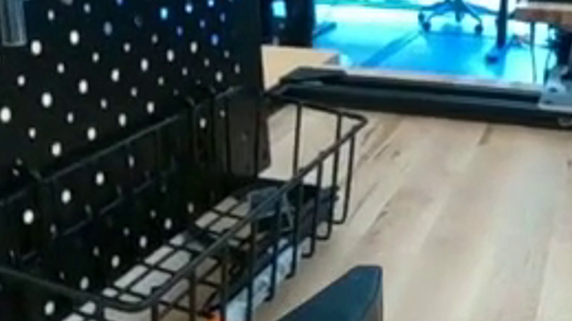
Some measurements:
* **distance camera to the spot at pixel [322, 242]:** 45.3 cm
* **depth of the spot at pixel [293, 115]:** 66.7 cm
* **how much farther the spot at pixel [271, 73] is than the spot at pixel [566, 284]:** 39.8 cm
